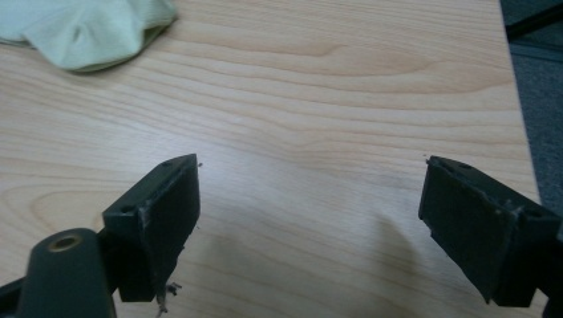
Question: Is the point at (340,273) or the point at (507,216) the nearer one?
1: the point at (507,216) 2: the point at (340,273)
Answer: 1

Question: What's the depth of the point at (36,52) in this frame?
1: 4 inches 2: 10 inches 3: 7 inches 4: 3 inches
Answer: 3

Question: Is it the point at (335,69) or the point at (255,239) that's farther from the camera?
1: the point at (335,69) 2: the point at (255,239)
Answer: 1

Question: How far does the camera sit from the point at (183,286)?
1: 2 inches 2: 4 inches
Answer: 2

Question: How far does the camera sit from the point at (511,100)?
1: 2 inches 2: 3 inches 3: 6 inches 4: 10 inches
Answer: 3

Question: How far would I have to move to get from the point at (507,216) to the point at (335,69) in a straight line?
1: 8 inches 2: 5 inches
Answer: 2

